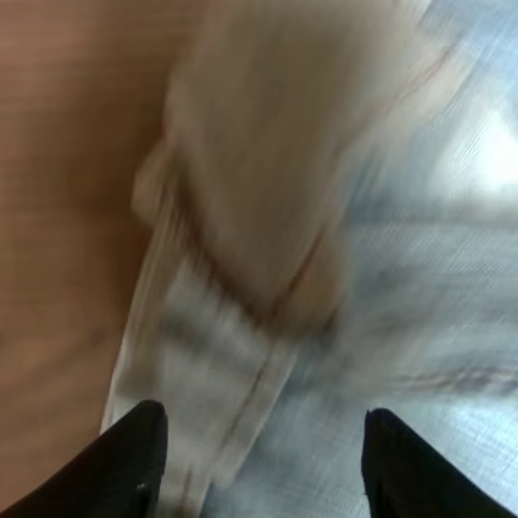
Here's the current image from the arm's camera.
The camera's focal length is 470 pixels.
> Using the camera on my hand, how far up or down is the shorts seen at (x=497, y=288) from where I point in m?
0.005 m up
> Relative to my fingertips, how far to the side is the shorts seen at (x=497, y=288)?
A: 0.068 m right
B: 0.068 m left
A
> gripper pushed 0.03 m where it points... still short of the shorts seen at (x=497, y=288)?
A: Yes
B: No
A
